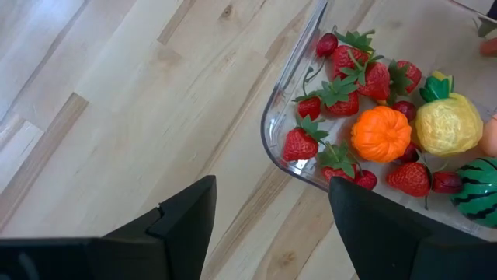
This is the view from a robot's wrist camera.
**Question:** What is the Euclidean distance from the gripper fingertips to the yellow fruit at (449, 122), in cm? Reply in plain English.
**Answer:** Right now, the yellow fruit at (449, 122) is 19.4 centimetres from the gripper tips.

